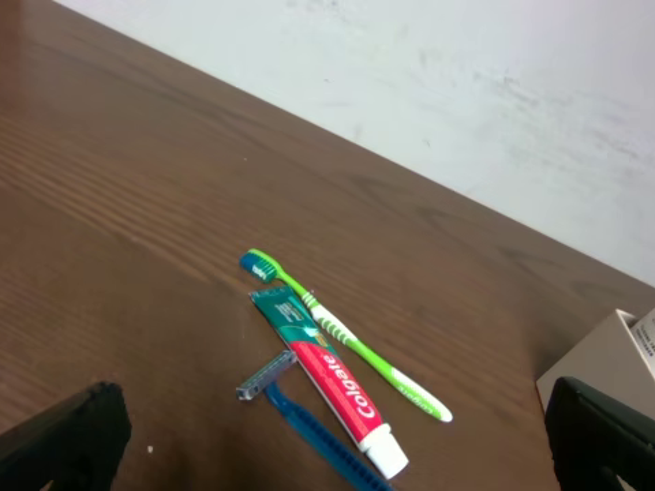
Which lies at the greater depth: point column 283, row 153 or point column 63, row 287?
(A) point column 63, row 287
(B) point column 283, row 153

B

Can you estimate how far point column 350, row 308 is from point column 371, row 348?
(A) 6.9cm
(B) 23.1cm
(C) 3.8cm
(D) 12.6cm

C

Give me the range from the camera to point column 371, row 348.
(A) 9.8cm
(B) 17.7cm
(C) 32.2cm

C

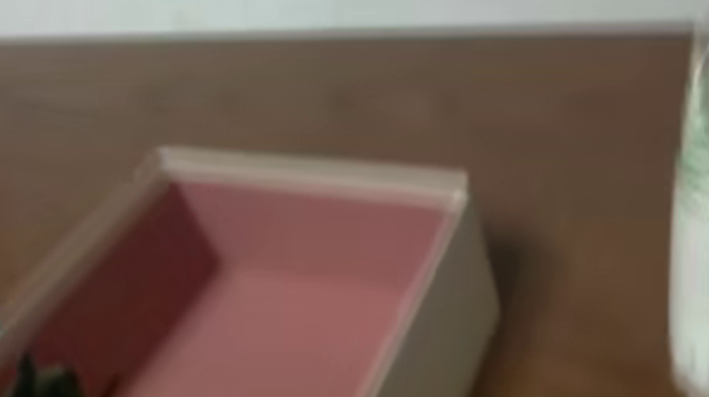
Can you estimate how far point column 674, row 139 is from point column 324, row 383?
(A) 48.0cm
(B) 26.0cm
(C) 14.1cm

B

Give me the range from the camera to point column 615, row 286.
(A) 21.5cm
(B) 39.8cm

B

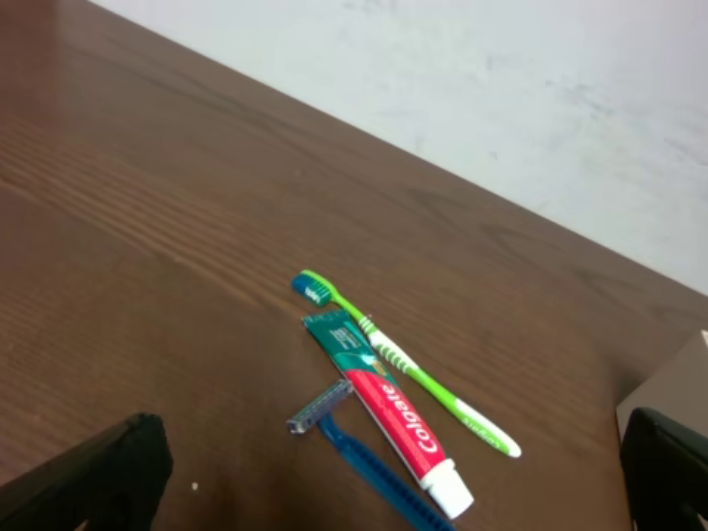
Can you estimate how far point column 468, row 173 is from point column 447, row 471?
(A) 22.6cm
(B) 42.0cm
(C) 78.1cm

B

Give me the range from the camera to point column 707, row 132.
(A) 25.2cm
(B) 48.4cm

B

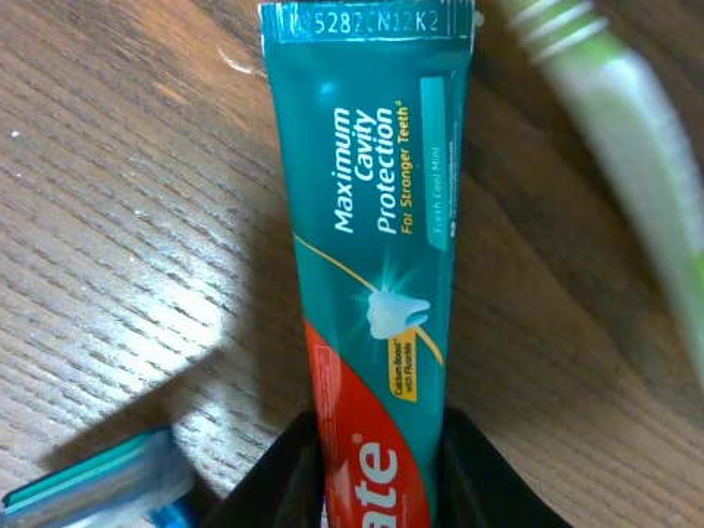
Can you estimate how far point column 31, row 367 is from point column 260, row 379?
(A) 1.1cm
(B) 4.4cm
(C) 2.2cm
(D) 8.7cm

B

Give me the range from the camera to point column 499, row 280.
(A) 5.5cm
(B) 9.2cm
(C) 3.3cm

B

